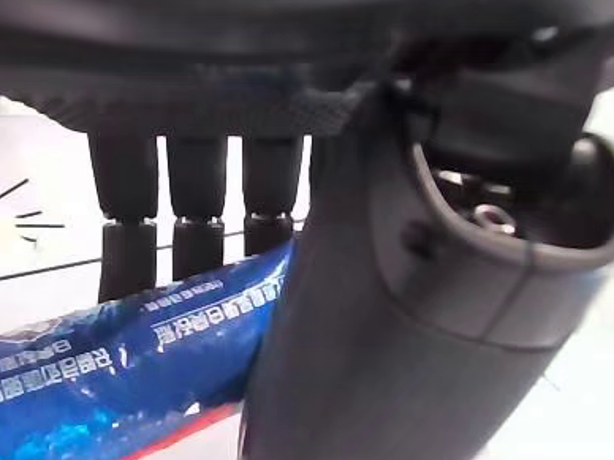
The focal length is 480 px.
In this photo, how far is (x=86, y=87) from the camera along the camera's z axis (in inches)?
2.31

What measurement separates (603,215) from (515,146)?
0.01m

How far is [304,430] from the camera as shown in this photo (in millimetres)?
77

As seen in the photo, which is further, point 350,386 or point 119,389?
point 119,389

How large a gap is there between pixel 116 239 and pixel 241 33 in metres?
0.10

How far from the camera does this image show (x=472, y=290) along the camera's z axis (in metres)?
0.06

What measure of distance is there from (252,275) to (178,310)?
2.2 centimetres

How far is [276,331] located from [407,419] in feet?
0.08

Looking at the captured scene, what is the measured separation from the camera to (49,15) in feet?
0.16

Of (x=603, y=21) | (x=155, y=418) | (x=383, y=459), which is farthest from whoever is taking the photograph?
(x=155, y=418)

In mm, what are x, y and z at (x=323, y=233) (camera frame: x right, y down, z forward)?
(2, 1, 67)

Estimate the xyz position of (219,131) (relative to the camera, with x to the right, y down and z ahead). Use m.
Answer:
(-0.013, -0.014, 0.069)

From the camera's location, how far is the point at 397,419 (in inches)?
2.73

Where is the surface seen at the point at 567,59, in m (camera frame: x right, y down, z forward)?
(0.027, -0.018, 0.055)

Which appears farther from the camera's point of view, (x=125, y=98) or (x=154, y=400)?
(x=154, y=400)

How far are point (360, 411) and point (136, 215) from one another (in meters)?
0.09

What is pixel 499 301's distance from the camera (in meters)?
0.06

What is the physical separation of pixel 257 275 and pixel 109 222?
50 millimetres

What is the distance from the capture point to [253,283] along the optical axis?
4.75 inches

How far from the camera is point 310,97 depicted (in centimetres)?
6.1

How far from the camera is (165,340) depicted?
0.10 meters

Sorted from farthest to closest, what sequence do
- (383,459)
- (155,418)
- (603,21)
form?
(155,418) > (383,459) > (603,21)
